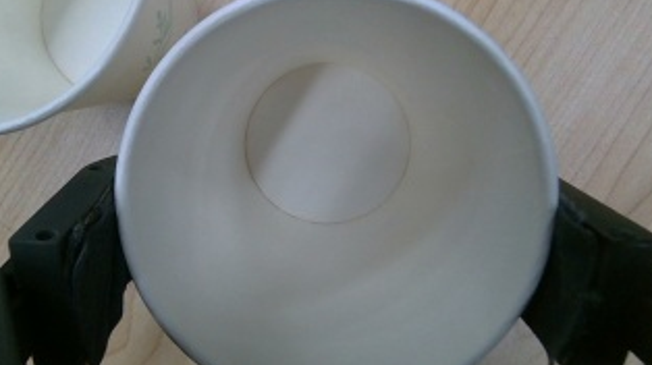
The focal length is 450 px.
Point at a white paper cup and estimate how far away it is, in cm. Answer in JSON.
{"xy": [337, 173], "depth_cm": 14.8}
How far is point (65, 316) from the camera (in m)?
0.067
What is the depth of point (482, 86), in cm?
7.7
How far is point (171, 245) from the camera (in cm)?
8.8
